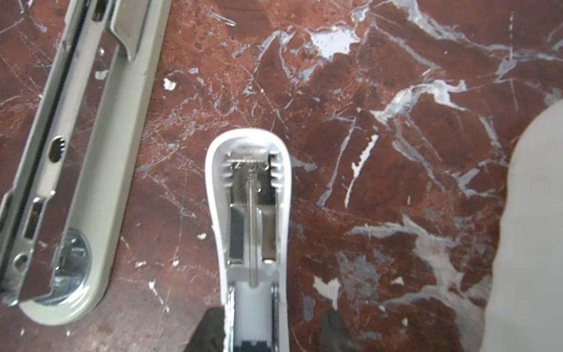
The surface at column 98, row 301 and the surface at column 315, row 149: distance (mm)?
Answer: 105 mm
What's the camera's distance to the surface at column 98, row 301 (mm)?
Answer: 138 mm
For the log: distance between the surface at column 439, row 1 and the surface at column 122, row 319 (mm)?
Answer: 190 mm
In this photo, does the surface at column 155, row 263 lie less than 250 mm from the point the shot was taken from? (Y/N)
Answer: Y
